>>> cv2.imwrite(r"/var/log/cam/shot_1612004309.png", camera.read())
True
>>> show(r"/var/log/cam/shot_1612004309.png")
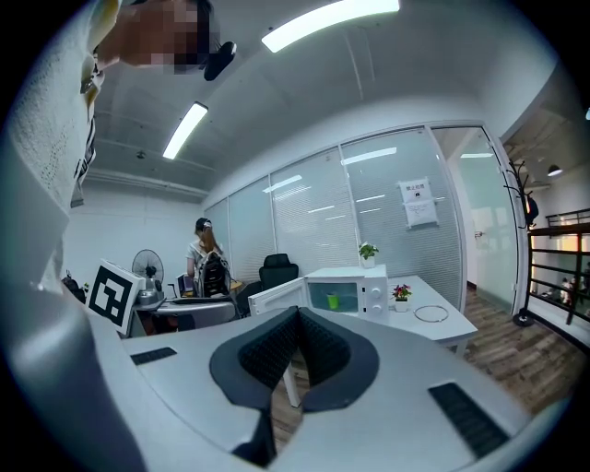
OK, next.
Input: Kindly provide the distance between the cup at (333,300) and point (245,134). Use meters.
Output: 3.42
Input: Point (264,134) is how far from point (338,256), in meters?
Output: 2.50
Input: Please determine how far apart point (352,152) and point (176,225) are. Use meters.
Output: 3.94
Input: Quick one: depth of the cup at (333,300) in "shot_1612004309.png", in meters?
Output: 0.75
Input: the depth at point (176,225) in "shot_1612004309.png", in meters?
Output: 2.79
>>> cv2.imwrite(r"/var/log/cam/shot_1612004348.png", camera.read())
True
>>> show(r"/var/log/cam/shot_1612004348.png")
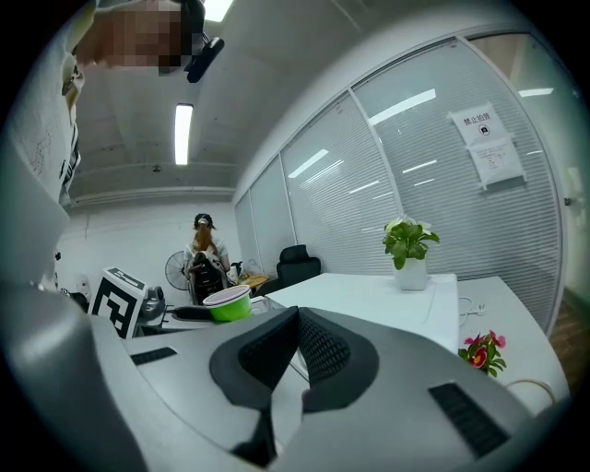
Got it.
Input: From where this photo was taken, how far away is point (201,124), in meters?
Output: 1.99
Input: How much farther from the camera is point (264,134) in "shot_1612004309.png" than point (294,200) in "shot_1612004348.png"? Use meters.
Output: 0.63
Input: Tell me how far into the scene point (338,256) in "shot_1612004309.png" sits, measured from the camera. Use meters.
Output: 1.58
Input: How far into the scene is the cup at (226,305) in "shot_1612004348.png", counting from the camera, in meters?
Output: 0.17
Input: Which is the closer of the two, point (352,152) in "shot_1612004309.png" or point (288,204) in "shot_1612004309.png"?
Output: point (352,152) in "shot_1612004309.png"
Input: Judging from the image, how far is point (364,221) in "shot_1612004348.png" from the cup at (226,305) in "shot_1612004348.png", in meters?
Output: 1.08
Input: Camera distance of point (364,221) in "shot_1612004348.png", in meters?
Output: 1.02
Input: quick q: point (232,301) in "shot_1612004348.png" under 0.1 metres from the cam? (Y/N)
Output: N
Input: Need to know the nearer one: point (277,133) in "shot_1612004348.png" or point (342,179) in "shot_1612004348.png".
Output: point (342,179) in "shot_1612004348.png"
